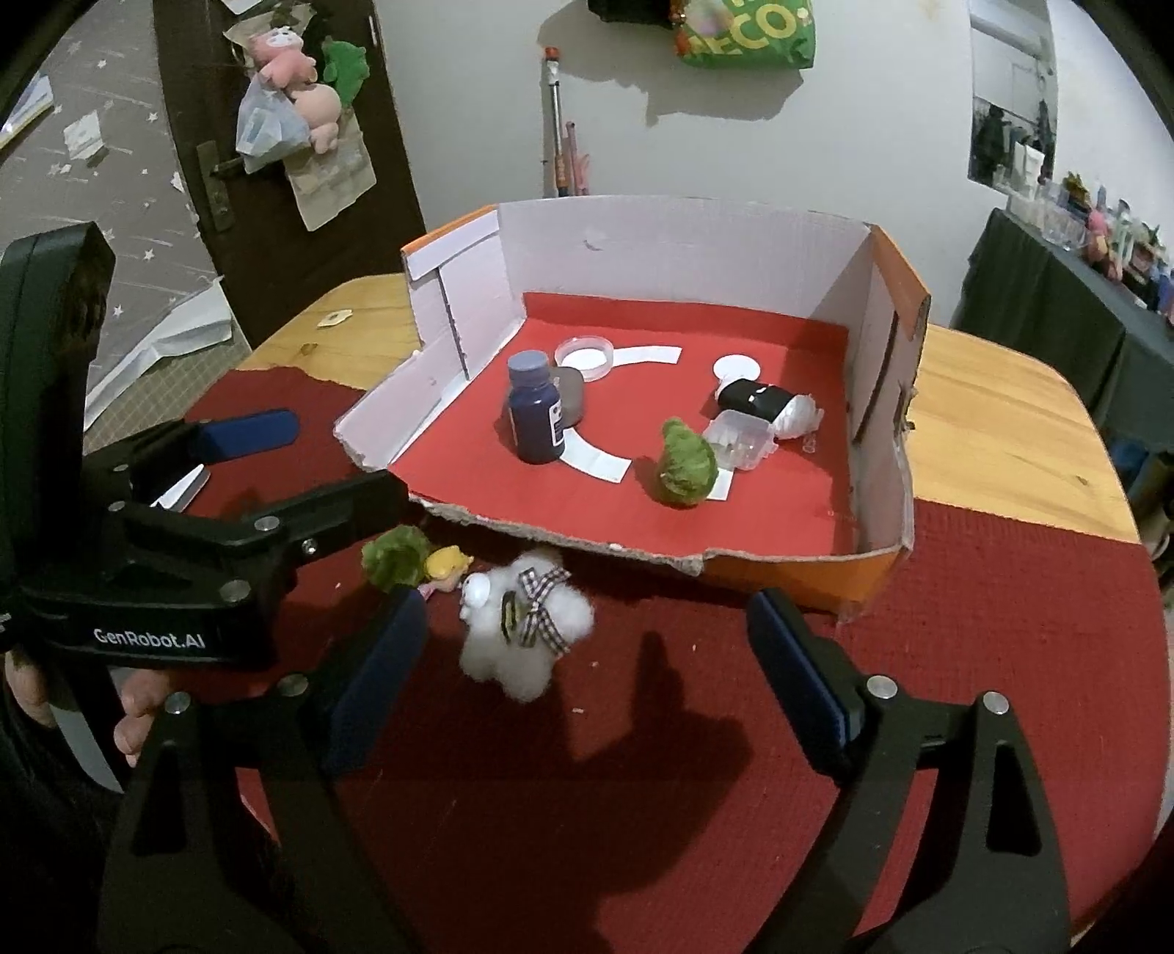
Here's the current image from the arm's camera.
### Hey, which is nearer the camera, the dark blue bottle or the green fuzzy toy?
In the comparison between the dark blue bottle and the green fuzzy toy, the closer to the camera is the green fuzzy toy.

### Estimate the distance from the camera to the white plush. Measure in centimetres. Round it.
The white plush appears at a camera distance of 16 centimetres.

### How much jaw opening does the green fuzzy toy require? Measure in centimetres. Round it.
The breadth of the green fuzzy toy is about 3 centimetres.

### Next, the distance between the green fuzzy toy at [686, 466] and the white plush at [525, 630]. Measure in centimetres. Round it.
The direct distance between the green fuzzy toy and the white plush works out to 10 centimetres.

